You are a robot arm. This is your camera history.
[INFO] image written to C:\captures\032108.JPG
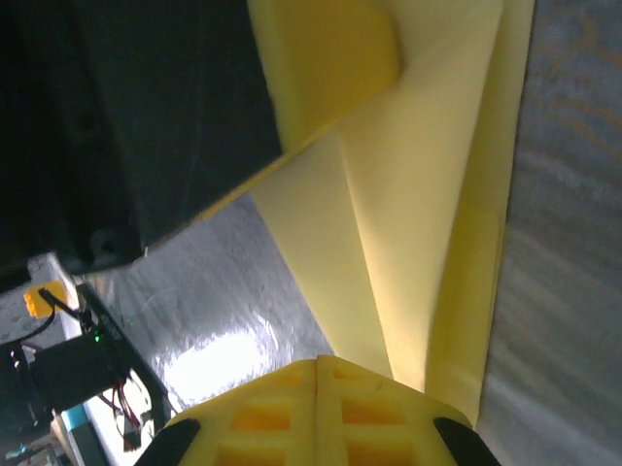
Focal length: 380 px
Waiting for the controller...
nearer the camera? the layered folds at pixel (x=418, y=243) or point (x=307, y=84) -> point (x=307, y=84)
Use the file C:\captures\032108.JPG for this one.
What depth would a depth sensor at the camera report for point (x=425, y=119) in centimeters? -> 9.0 centimetres
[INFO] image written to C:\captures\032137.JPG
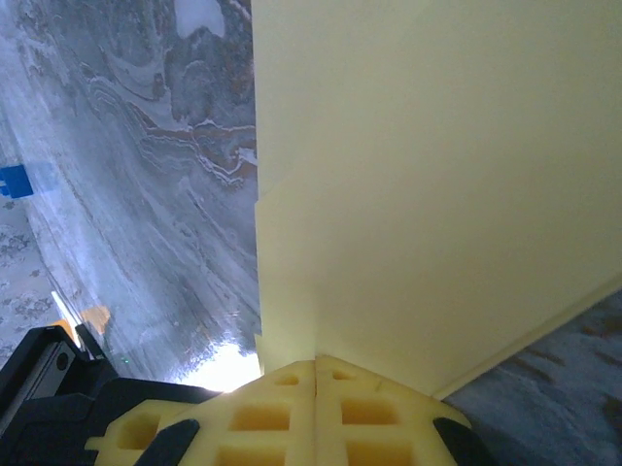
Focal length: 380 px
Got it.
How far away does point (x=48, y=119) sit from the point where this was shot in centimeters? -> 23.6 centimetres
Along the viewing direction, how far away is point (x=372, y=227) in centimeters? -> 6.8 centimetres
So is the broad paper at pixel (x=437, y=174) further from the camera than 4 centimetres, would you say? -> yes
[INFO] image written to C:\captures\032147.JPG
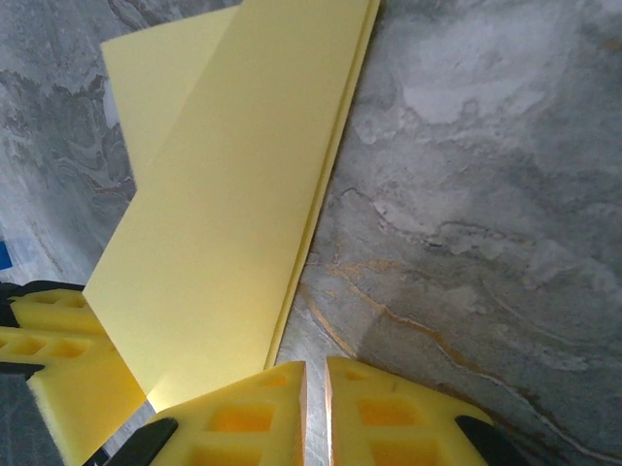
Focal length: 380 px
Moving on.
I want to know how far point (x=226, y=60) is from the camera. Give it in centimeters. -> 8.5 centimetres
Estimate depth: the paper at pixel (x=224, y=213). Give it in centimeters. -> 9.7 centimetres
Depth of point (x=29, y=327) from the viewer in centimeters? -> 14.5 centimetres
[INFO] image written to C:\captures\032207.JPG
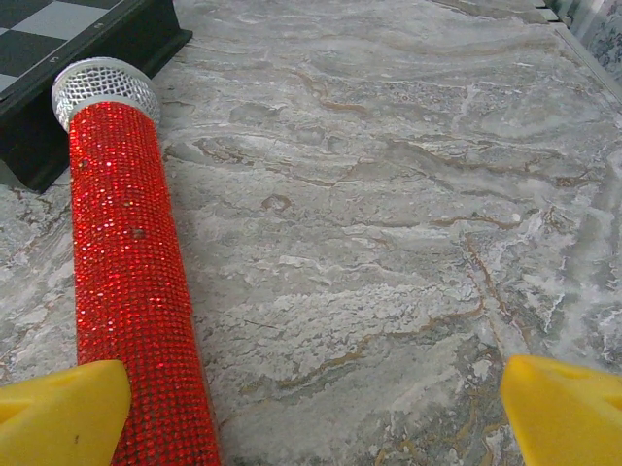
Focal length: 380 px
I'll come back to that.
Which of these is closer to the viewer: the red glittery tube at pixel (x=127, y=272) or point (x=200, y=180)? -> the red glittery tube at pixel (x=127, y=272)
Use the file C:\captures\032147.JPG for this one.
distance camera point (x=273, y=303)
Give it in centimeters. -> 10.1 centimetres
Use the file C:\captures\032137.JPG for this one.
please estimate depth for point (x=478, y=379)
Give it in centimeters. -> 6.2 centimetres
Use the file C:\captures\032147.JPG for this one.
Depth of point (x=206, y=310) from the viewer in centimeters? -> 11.0 centimetres
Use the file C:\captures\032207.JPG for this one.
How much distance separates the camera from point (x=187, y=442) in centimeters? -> 11.1 centimetres
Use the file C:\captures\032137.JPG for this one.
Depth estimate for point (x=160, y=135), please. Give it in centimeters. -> 12.1 centimetres
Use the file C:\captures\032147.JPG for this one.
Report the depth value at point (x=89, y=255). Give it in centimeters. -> 21.7 centimetres
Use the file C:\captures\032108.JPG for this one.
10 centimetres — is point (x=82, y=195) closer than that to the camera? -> yes
